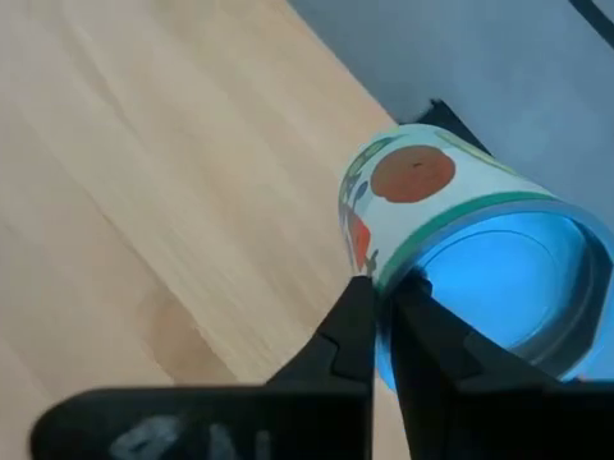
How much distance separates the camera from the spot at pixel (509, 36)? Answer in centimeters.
Roughly 139.3 cm.
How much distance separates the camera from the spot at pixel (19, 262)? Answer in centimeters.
Roughly 42.3 cm.
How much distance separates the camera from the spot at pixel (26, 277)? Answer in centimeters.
Roughly 42.2 cm.
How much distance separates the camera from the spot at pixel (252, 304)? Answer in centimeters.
Roughly 28.2 cm.
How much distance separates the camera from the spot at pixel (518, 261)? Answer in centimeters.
Roughly 11.9 cm.
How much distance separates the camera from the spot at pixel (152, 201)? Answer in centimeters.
Roughly 28.7 cm.
